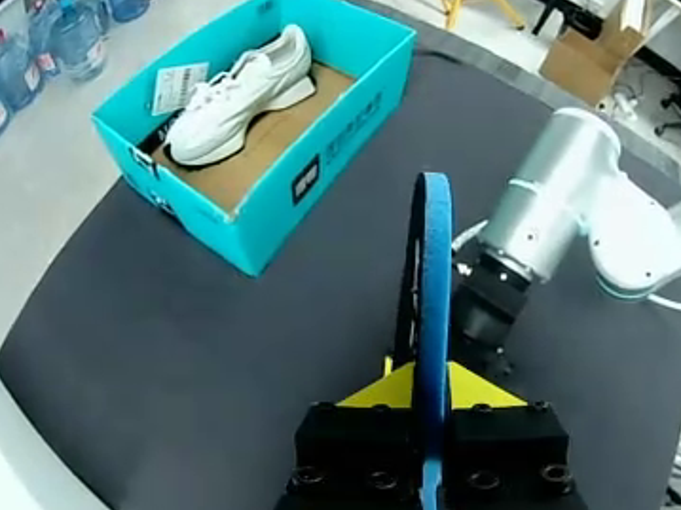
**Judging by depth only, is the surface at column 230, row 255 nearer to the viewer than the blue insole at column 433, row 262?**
No

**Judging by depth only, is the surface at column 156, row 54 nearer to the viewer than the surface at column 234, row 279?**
No

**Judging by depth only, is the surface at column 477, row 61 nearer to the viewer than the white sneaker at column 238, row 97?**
No

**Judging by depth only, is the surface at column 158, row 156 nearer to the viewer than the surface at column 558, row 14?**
Yes

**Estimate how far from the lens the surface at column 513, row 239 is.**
378 mm

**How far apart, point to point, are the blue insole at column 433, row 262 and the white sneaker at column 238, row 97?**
540 mm

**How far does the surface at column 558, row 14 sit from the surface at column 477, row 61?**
2381 mm

